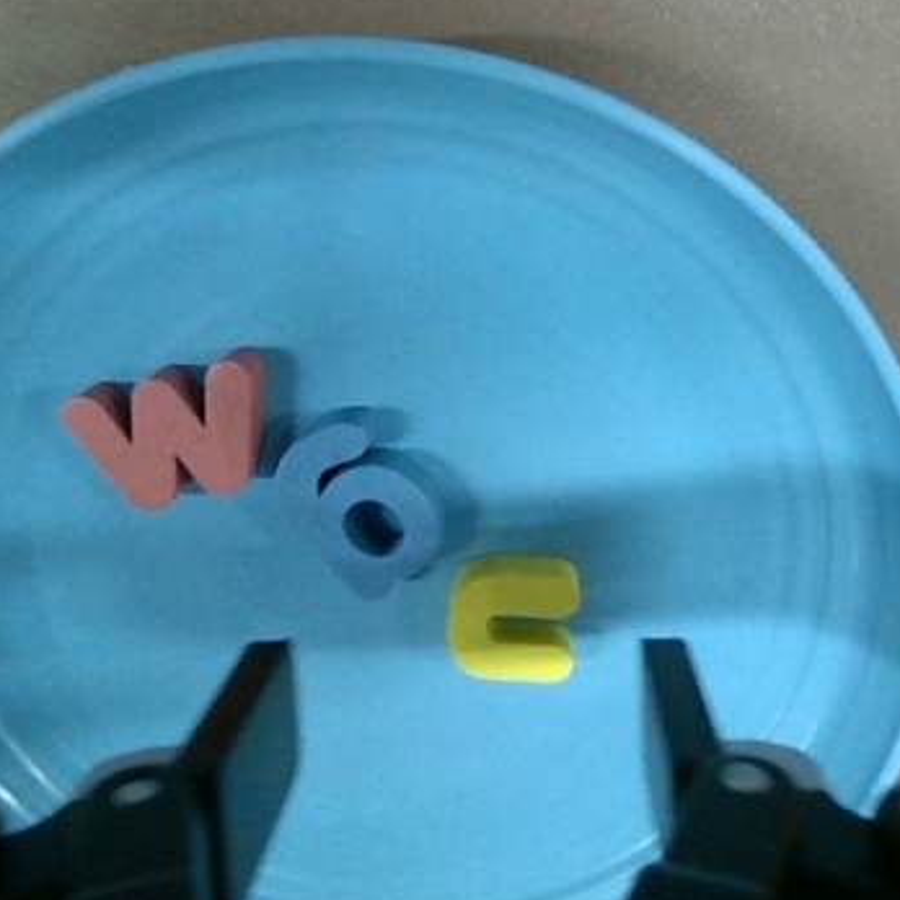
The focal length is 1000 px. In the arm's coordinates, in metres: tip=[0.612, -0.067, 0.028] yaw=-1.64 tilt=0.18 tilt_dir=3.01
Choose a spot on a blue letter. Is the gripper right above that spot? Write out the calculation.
Blue letter: pixel (365, 497)
Where the gripper would land: (475, 604)
Error right in the image ≈ -0.019 m
Error up in the image ≈ 0.023 m
Image right, in the arm's axes = (cos(yaw), sin(yaw)) = (cos(-1.64), sin(-1.64)) = (-0.069, -0.998)
Image up, in the arm's axes = (-sin(yaw), cos(yaw)) = (0.998, -0.069)
Move = error right × image right + error up × image up = -0.019 × (-0.069, -0.998) + 0.023 × (0.998, -0.069) = (0.024, 0.017) m
Target = tip + move = (0.612, -0.067) + (0.024, 0.017) = (0.636, -0.050) m
Distance to move = √(0.024² + 0.017²) = 0.029 m
Lined up (within 0.02 m)? 0.029 ≥ 0.02, so no
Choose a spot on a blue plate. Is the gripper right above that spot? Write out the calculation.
Blue plate: pixel (477, 182)
Where the gripper would land: (475, 604)
Error right in the image ≈ 0.003 m
Error up in the image ≈ 0.077 m
Image right, in the arm's axes = (cos(yaw), sin(yaw)) = (cos(-1.64), sin(-1.64)) = (-0.069, -0.998)
Image up, in the arm's axes = (-sin(yaw), cos(yaw)) = (0.998, -0.069)
Move = error right × image right + error up × image up = 0.003 × (-0.069, -0.998) + 0.077 × (0.998, -0.069) = (0.077, -0.008) m
Target = tip + move = (0.612, -0.067) + (0.077, -0.008) = (0.689, -0.075) m
Distance to move = √(0.077² + (-0.008)²) = 0.077 m
Lined up (within 0.02 m)? 0.077 ≥ 0.02, so no
